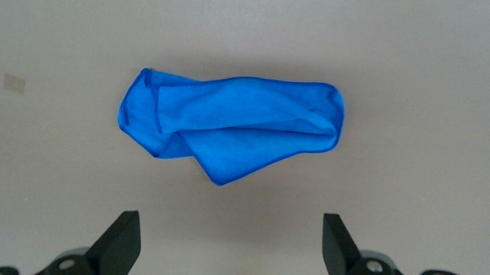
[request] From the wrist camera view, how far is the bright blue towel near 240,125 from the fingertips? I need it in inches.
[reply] around 11.8 in
